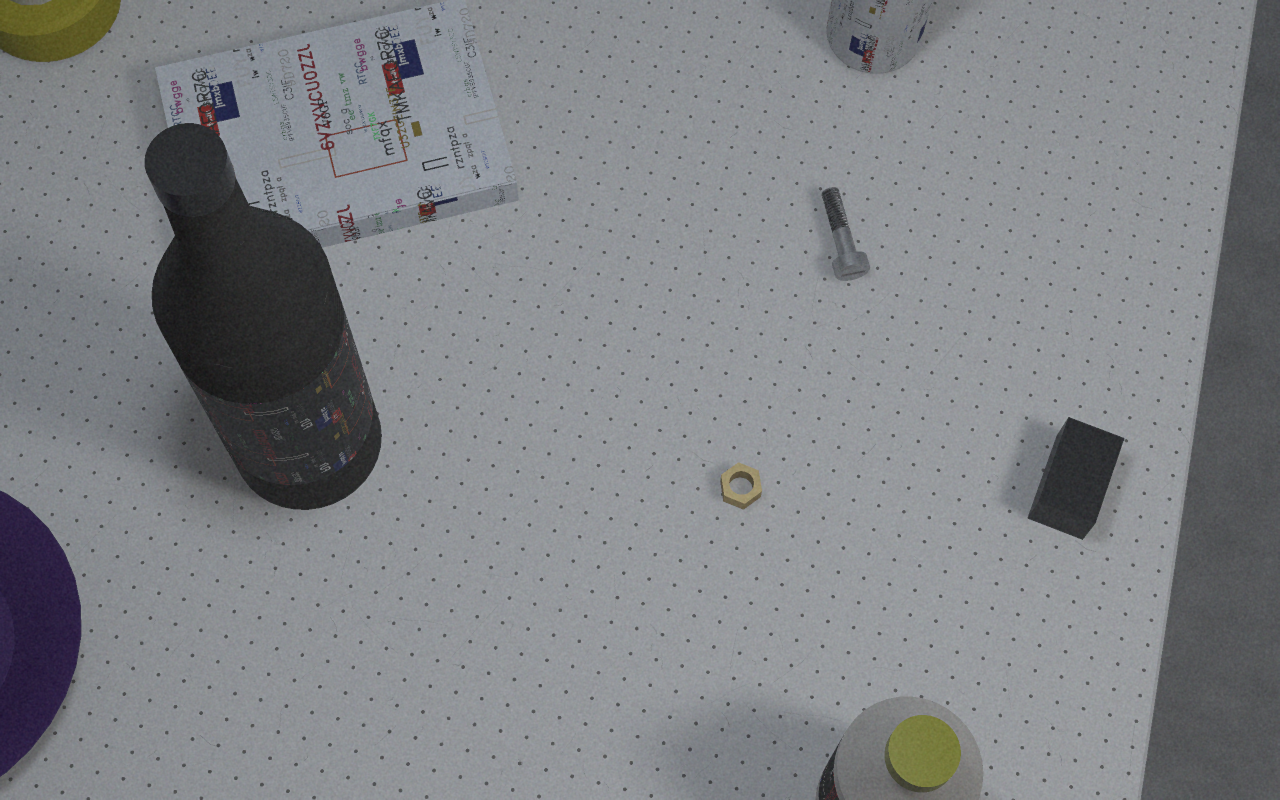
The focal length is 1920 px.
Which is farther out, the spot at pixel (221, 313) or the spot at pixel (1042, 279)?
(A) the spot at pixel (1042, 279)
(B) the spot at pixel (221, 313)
A
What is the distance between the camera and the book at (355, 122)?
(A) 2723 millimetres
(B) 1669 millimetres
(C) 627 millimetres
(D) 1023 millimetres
D
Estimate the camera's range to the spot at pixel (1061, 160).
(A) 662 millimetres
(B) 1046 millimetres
B
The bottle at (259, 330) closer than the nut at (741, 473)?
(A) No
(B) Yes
B
